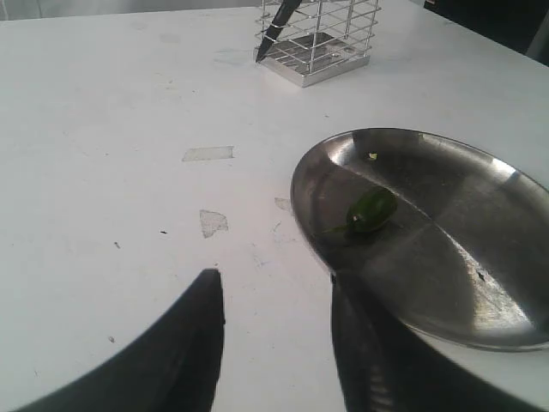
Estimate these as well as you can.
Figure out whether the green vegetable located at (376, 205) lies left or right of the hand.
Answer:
right
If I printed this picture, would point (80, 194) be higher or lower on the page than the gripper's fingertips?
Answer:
higher
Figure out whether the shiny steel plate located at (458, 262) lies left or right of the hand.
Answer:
right
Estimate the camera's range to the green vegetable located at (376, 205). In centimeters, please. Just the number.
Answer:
34.7
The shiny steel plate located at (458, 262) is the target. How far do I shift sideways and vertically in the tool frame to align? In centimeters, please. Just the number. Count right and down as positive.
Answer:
(14.5, 10.3)
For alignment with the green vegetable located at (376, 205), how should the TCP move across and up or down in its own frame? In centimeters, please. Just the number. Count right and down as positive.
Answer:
(8.3, 6.4)
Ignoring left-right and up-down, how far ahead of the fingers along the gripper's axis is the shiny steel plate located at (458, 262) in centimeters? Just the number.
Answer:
19.6
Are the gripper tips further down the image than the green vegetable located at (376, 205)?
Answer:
yes
